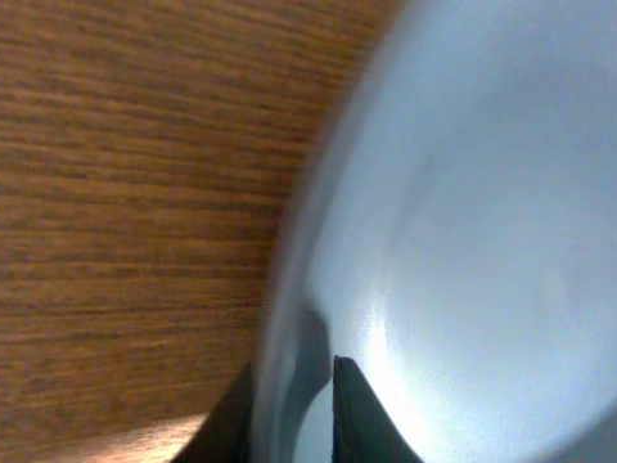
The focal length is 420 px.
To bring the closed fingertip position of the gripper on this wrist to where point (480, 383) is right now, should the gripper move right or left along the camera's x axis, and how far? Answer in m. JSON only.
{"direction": "right", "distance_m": 0.055}

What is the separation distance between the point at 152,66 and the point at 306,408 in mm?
81

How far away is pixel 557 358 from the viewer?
0.441 ft

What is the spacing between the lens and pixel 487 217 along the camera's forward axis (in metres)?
0.114

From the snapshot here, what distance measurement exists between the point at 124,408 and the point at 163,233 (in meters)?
0.037

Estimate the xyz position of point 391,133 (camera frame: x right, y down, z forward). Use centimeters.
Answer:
(2.0, -2.4, 10.1)

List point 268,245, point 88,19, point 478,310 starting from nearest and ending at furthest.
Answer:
point 88,19 → point 268,245 → point 478,310

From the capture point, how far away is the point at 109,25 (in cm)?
7.5

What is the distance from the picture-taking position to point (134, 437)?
0.282ft

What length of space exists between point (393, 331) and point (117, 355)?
0.066m

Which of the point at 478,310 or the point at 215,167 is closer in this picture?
the point at 215,167

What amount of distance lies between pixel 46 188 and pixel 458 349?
10.8 centimetres

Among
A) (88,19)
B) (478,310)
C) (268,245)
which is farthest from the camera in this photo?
(478,310)

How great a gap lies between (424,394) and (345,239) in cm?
5.1

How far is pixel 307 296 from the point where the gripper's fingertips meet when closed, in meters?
0.020

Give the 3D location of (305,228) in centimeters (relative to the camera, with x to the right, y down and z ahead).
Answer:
(-0.1, -0.1, 9.8)

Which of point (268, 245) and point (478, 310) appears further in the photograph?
point (478, 310)

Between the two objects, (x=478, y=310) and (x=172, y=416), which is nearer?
(x=172, y=416)

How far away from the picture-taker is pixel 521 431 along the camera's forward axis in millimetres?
134

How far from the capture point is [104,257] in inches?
3.12

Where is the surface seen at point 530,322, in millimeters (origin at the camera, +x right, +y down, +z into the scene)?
(66, 27, 127)

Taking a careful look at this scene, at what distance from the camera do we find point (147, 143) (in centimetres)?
8.0

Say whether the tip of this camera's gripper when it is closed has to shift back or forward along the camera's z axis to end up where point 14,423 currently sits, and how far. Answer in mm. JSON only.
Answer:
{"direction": "back", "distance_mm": 19}

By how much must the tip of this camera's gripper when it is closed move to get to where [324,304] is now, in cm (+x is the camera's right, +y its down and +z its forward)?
(0.9, -1.7, 0.5)

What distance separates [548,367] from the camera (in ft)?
0.439

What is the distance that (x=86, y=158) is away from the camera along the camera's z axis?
0.249 ft

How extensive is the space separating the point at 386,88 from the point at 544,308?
8.2cm
